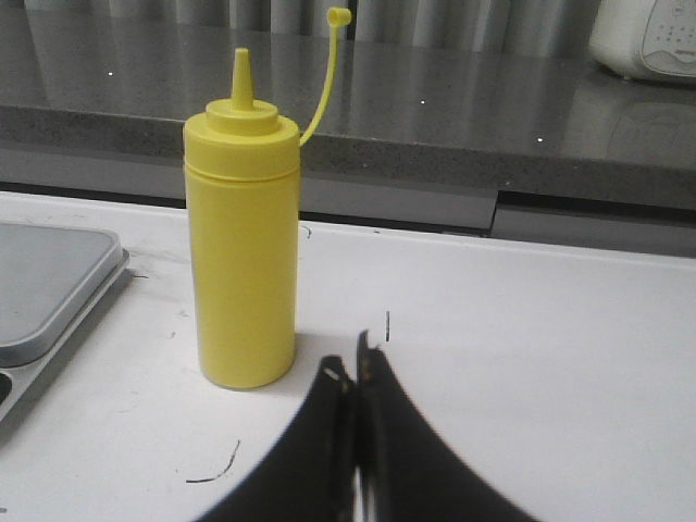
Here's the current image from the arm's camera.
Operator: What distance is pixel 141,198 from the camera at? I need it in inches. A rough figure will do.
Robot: 22 inches
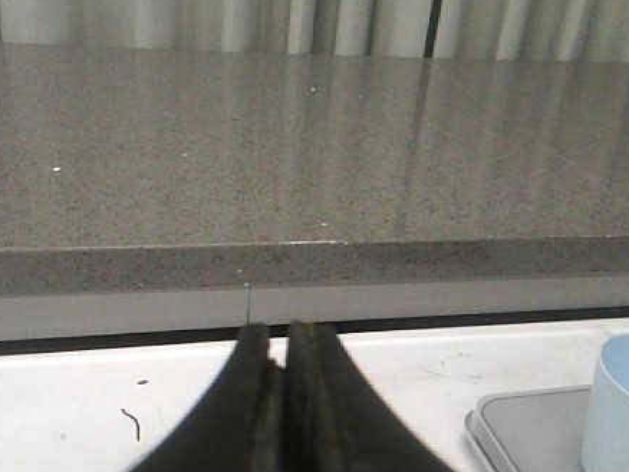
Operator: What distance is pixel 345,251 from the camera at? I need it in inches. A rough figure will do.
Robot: 23 inches
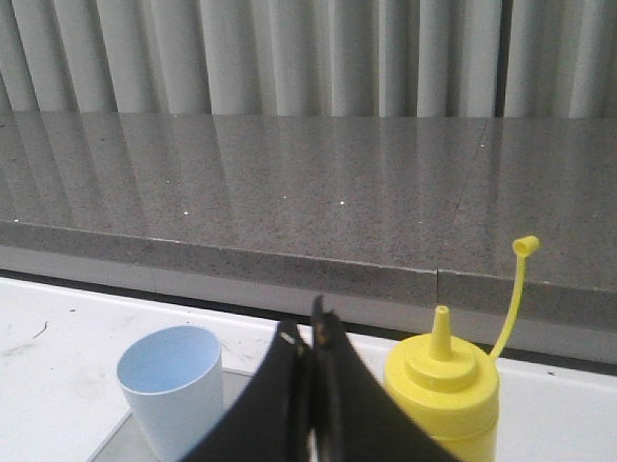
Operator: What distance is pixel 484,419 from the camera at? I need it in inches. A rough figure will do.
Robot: 11 inches
